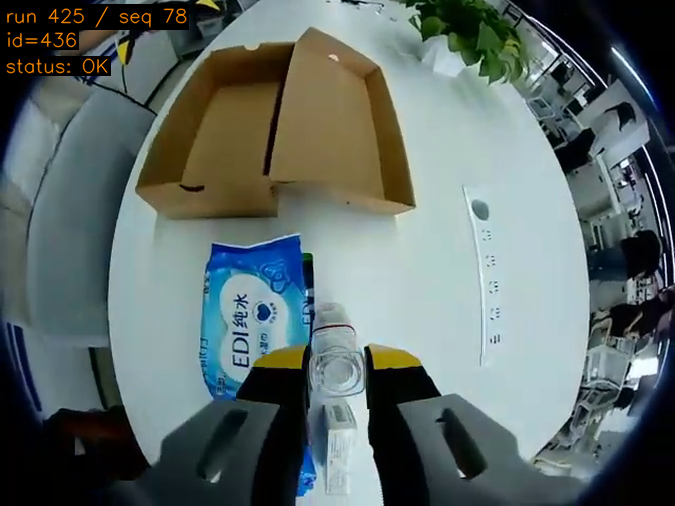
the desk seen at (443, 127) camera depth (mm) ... 348
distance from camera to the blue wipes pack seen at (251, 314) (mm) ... 196
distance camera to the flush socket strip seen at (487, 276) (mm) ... 284
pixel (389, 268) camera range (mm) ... 265
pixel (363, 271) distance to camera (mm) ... 259
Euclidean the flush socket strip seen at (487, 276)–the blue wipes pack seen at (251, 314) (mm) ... 326
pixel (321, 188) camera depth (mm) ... 194
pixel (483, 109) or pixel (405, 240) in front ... pixel (405, 240)
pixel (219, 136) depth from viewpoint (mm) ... 274
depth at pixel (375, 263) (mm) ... 264
